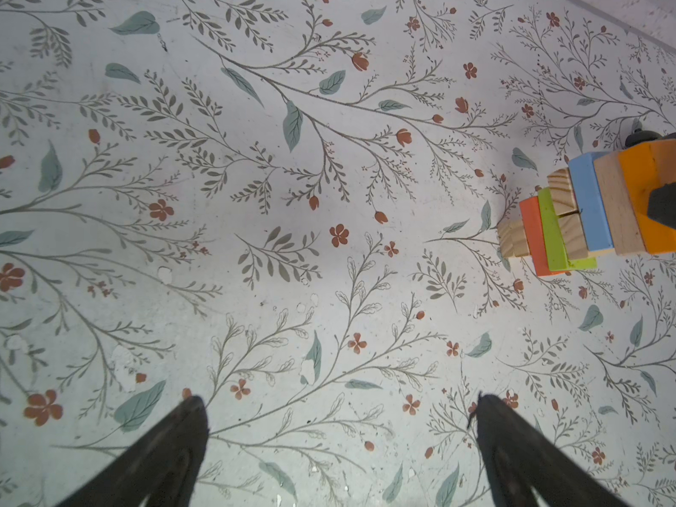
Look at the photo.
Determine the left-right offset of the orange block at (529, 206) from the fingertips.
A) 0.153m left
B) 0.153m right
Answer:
B) 0.153m right
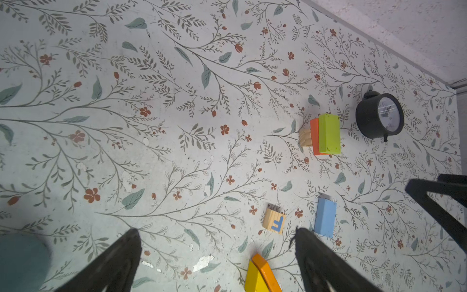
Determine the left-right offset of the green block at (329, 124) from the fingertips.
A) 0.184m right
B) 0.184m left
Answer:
A) 0.184m right
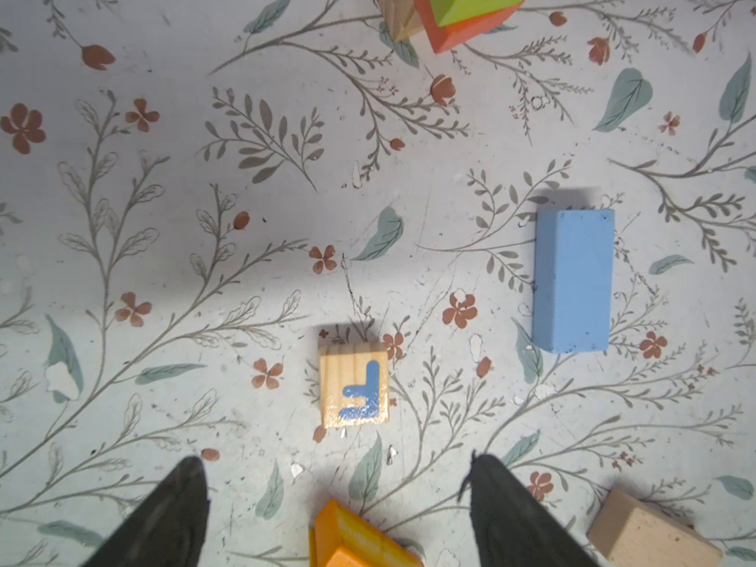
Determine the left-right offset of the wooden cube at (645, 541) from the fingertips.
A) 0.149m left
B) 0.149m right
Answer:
B) 0.149m right
